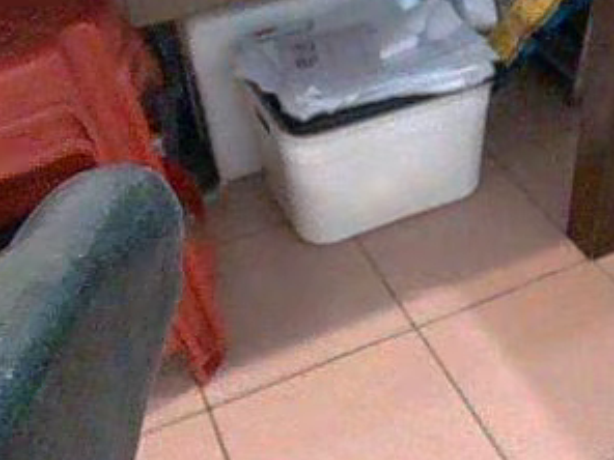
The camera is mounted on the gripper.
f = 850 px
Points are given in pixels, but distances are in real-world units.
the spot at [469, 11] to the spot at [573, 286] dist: 0.45 metres
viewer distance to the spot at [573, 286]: 1.14 metres
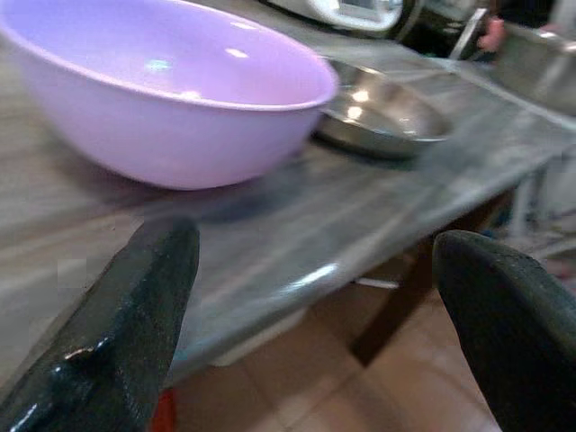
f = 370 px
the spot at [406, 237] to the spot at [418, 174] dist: 0.09 metres
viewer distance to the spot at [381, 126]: 0.32 metres
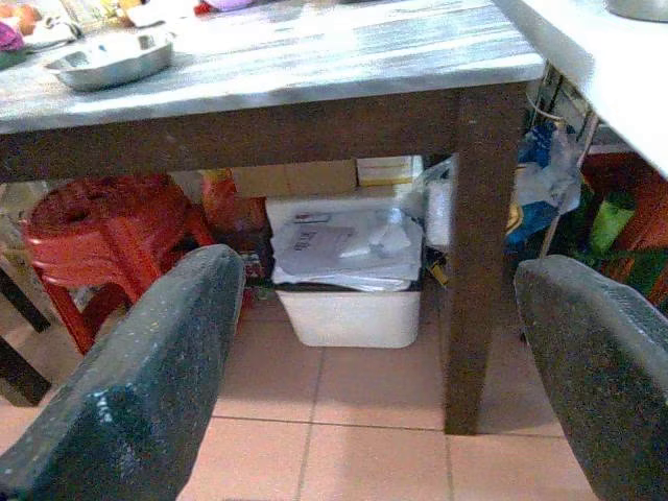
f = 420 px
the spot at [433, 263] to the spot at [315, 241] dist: 0.30 metres
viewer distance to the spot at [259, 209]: 1.16 metres
